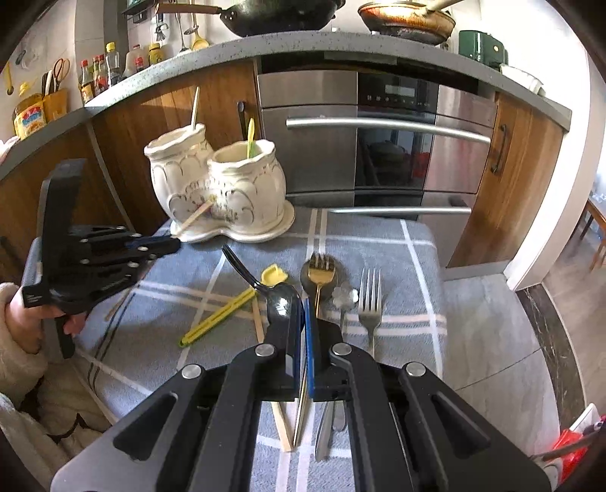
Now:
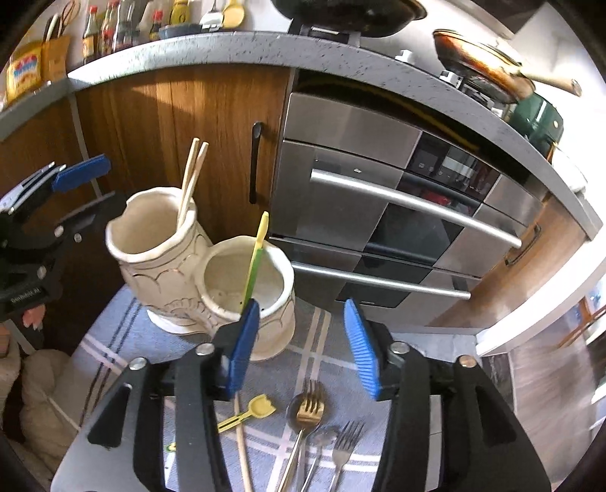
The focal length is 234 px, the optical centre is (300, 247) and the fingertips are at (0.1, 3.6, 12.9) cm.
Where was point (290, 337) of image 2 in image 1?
[292, 220]
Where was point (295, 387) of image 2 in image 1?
[306, 260]
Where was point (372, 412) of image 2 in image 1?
[391, 271]
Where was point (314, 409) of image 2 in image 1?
[325, 266]
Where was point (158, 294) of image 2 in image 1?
[181, 176]
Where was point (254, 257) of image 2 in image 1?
[248, 148]
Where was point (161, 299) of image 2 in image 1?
[182, 182]
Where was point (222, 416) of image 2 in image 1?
[236, 293]
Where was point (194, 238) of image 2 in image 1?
[204, 141]
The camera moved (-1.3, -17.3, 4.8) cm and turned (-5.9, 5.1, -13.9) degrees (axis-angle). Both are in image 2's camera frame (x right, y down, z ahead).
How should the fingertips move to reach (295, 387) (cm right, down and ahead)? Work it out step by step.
In image 1: (306, 260)
Lens distortion: too large to triangulate
Depth by eye: about 23.0 cm
Right of the camera: about -0.5 cm
Down from the camera: about 15.8 cm
From the fingertips = (right, down, depth) - fingertips = (-0.5, 15.8, 23.0) - (0.1, 3.6, 12.9) = (-0.6, 12.2, 10.1) cm
Between the fingers? no
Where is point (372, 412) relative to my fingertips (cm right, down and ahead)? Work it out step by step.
In image 1: (391, 271)
Lens distortion: too large to triangulate
Depth by eye: about 21.7 cm
Right of the camera: about 8.6 cm
Down from the camera: about 19.6 cm
From the fingertips = (right, down, depth) - fingertips = (8.6, 19.6, 21.7) - (0.1, 3.6, 12.9) = (8.5, 16.0, 8.8) cm
Between the fingers? no
